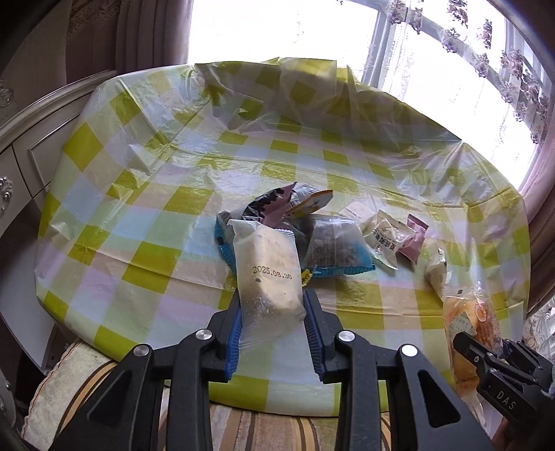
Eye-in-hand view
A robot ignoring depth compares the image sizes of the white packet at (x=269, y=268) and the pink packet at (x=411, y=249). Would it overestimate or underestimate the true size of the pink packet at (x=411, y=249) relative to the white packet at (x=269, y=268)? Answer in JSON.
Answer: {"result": "underestimate"}
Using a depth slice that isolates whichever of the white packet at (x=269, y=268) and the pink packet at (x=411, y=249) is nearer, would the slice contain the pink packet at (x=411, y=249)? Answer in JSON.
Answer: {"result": "no"}
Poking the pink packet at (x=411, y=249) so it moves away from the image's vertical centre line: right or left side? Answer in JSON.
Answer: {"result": "left"}
